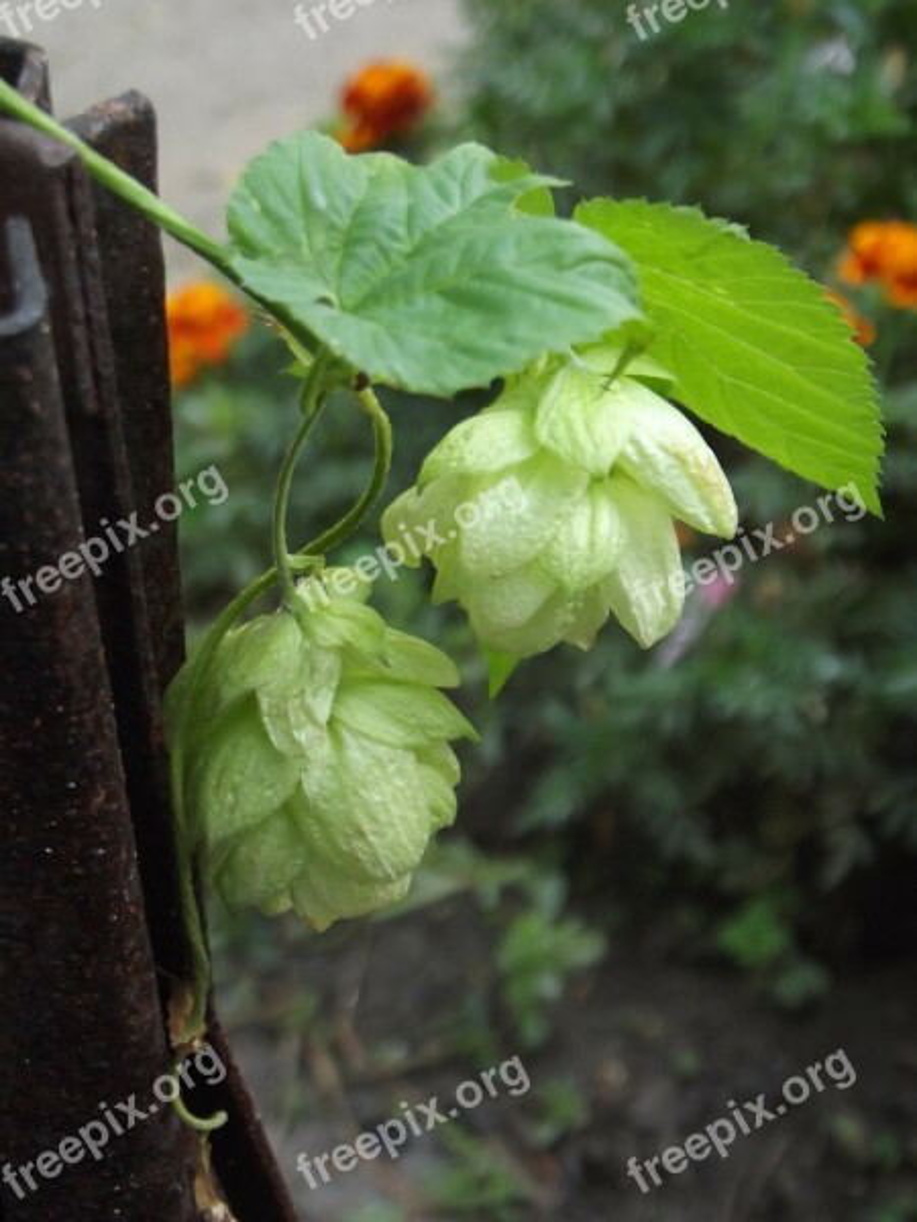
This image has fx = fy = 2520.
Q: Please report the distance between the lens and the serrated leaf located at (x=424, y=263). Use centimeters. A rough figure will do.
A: Approx. 26 cm.
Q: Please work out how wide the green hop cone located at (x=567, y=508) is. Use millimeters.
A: Approx. 32 mm.
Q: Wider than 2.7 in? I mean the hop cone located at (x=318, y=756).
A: No.
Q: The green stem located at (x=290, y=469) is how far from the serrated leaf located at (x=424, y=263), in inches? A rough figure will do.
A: Approx. 1 in.
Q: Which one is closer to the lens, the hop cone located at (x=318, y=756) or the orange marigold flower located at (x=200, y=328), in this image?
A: The hop cone.
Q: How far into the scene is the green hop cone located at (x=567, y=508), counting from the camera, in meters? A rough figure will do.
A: Approx. 0.27 m.
